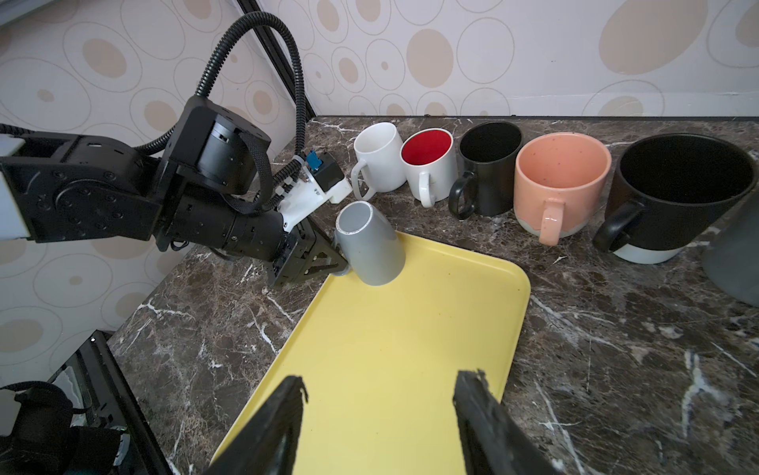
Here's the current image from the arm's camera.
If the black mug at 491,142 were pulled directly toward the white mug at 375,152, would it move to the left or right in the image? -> left
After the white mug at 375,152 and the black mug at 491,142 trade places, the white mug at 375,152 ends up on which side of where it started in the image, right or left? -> right
